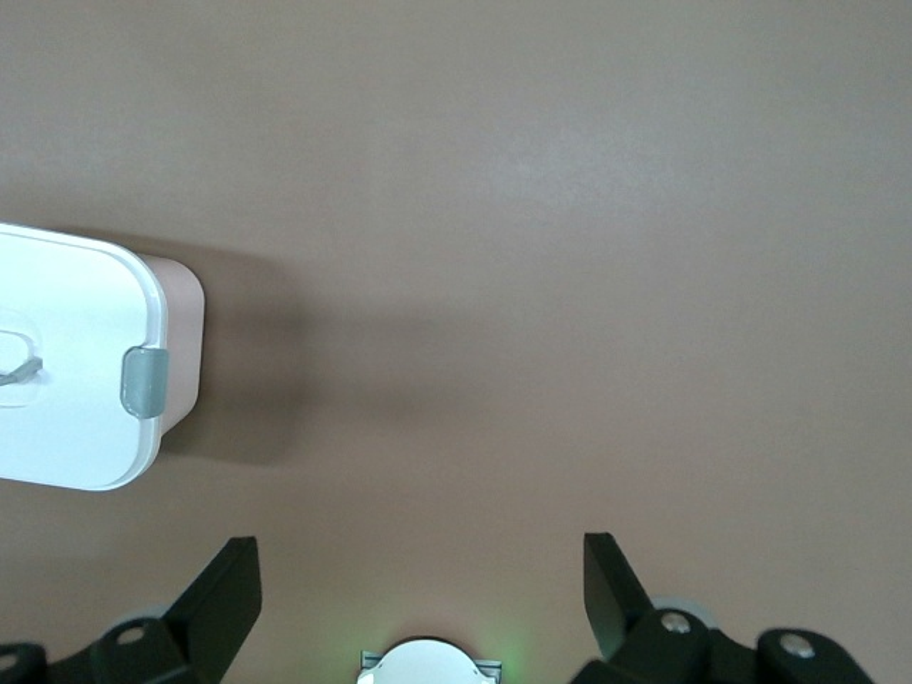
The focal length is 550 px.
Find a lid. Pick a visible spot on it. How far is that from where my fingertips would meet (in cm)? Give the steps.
Where the fingertips would meet: at (423, 545), depth ≈ 16.4 cm
Lid: at (83, 309), depth ≈ 48.7 cm
Ahead = object depth − fingertip depth = 48.7 − 16.4 = 32.3 cm
Right of the fingertips ≈ -32.4 cm
Down from the fingertips ≈ -9.0 cm
Straight-line distance = √(ahead² + right² + down²) = √(32.3² + (-32.4)² + (-9.0)²) = 46.6 cm
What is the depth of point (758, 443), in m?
0.652
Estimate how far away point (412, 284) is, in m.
0.630
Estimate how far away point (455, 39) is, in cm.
57.8
